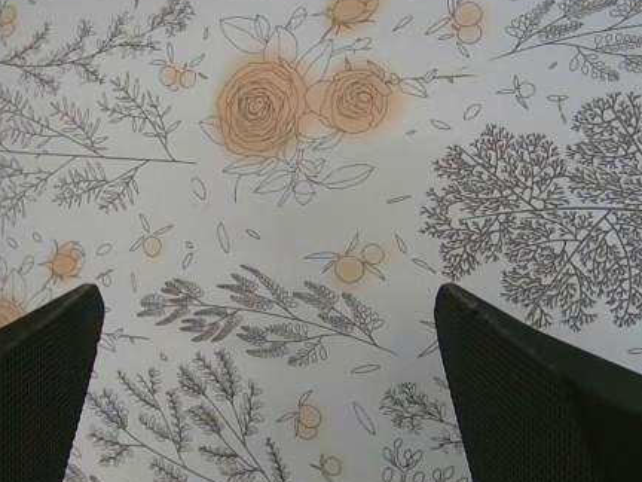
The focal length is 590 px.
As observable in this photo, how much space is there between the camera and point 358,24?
23.3 centimetres

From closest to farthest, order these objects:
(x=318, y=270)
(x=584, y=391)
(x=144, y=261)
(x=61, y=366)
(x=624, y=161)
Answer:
(x=584, y=391) < (x=61, y=366) < (x=624, y=161) < (x=318, y=270) < (x=144, y=261)

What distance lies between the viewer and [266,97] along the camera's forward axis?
0.796ft

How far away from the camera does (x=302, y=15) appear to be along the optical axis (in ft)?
0.787

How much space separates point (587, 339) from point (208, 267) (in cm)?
14.5

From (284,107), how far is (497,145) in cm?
8.5

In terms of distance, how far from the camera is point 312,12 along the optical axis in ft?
0.783

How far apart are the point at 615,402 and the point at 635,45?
0.169 meters

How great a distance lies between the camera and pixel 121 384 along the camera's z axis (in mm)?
255

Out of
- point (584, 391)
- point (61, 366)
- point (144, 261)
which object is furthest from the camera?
point (144, 261)

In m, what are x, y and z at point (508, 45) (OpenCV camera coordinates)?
(0.069, -0.072, 0.218)

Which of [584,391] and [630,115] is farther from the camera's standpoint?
[630,115]

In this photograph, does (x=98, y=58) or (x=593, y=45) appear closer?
(x=593, y=45)

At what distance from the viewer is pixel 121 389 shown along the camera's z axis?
255mm

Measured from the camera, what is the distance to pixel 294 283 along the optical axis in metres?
0.235

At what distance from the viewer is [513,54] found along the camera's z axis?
0.713 feet

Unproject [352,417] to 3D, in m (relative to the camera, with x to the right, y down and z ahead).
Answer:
(0.012, 0.067, 0.227)

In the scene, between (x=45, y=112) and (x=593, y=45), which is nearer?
(x=593, y=45)

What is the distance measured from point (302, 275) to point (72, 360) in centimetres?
12.2

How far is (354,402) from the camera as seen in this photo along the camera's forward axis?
227 millimetres

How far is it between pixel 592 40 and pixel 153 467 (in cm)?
24.0

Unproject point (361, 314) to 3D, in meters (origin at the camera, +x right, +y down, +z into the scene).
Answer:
(0.015, 0.028, 0.228)

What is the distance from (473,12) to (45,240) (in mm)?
213
